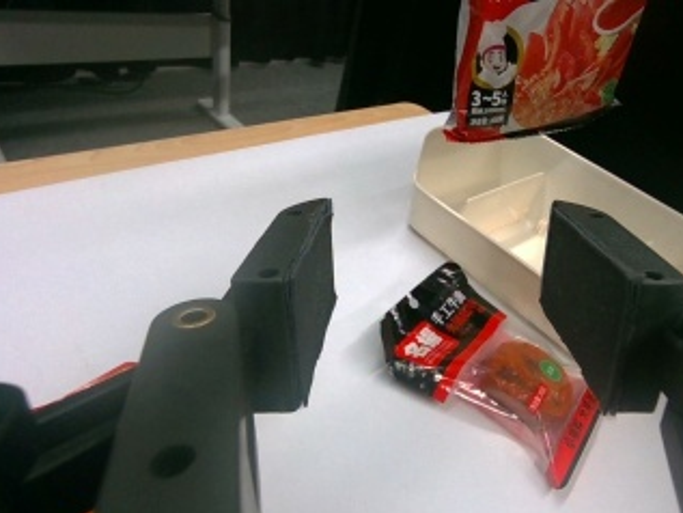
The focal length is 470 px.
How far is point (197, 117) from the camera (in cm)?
186.2
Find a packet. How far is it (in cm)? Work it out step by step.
Position in the image: (453, 352)
Edge pixels: (401, 301), (580, 450)
Size in pixels = sqrt((580 - 401)^2 + (450 - 301)^2) = 233 px
Actual size ≈ 15.0 cm
Distance from the camera = focal length * actual size / size in pixels = 470 * 15.0 / 233 = 30.3 cm
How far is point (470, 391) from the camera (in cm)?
29.8
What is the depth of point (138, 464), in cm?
4.9
